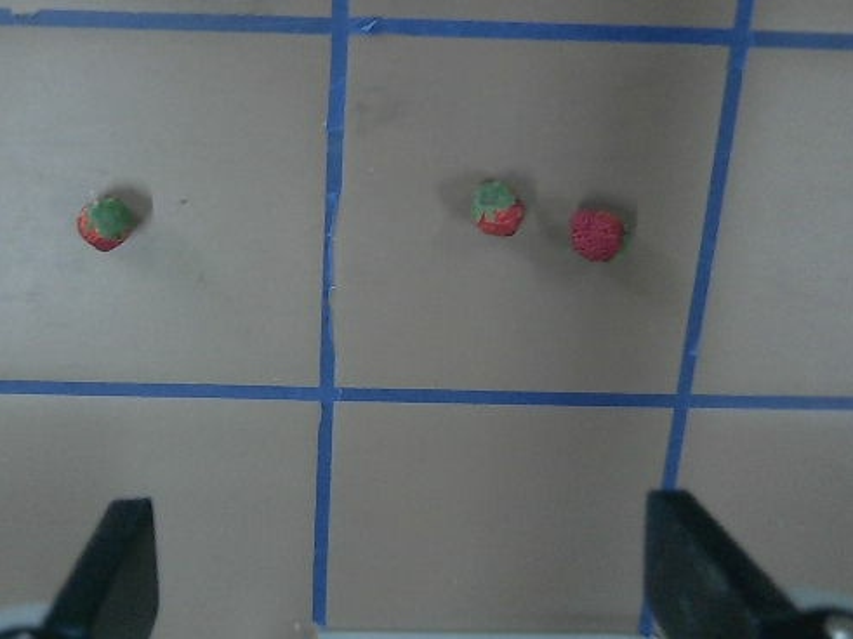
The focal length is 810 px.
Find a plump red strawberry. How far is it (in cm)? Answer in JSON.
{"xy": [596, 230], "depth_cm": 48.1}
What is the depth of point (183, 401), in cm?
53.5
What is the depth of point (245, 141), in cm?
49.0
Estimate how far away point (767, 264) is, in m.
0.51
